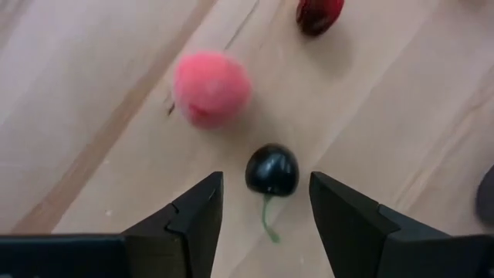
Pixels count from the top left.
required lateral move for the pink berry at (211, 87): left
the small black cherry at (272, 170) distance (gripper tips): 0.7 cm
